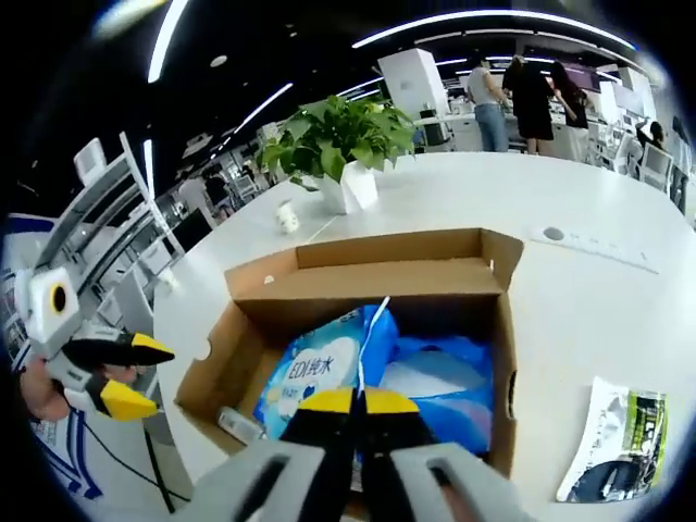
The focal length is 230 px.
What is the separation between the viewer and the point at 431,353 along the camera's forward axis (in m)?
0.157

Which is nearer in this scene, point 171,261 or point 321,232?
point 321,232

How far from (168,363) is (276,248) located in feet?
1.327

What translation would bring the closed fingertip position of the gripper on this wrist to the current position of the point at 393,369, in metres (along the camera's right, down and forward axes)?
(0.015, 0.010, 0.032)

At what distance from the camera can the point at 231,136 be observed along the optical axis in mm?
4495

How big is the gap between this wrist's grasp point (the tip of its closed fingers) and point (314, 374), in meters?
0.051

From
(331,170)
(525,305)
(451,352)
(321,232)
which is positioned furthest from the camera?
(321,232)

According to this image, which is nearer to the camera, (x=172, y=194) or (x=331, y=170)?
(x=331, y=170)

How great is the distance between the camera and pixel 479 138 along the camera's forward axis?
2.119m

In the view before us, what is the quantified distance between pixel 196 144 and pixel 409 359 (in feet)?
21.754

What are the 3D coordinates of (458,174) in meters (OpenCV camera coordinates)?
(0.289, -0.305, 0.566)

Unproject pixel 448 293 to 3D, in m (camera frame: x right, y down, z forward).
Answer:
(0.066, 0.009, 0.159)

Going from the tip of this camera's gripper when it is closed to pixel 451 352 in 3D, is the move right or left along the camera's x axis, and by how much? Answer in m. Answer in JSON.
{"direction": "right", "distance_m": 0.057}

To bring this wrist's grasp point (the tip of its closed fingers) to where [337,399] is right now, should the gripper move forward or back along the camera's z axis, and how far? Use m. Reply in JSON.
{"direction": "back", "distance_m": 0.037}

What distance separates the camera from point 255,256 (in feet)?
1.921

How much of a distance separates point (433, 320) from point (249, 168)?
593.4 centimetres

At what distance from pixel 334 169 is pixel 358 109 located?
0.580ft

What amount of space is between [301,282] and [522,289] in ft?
0.914

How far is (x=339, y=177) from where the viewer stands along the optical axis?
0.398 meters

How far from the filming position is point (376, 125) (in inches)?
15.11

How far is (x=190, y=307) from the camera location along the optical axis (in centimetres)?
51.5

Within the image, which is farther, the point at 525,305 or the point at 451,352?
the point at 525,305

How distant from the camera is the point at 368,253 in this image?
0.329 m

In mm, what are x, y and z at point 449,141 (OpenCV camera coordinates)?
(1782, -2697, 3622)

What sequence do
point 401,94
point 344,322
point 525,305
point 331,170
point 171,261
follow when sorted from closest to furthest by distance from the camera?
point 344,322 < point 525,305 < point 331,170 < point 171,261 < point 401,94

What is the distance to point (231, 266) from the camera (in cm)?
60.4

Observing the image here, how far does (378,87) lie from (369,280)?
627.1cm
